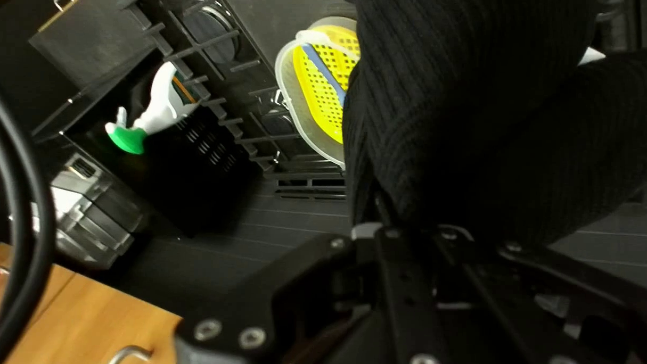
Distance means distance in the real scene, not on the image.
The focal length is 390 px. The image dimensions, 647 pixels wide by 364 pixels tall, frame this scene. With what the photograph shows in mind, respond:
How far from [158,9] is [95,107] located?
0.256m

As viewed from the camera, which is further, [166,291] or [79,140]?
[166,291]

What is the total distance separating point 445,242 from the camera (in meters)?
0.123

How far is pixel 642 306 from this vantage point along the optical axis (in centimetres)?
9.4

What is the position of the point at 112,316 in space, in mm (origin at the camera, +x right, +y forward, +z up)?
(-296, 556, -189)

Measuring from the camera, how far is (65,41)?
1097mm

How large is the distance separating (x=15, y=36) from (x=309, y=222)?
996 millimetres

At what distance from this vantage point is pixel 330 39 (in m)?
0.489

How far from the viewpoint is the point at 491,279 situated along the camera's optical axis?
0.318 feet

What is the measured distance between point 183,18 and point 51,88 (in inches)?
30.40

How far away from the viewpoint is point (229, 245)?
1.032 metres

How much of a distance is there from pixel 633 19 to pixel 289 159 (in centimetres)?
66.3

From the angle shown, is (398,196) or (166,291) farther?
(166,291)

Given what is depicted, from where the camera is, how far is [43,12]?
1.159 metres

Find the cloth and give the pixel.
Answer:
(468,93)

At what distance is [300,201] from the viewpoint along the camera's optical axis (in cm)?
99.9

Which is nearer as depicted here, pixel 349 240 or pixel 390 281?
pixel 390 281

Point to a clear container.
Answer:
[295, 101]

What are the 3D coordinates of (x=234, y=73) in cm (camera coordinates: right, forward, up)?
(-17.1, 75.0, 20.9)
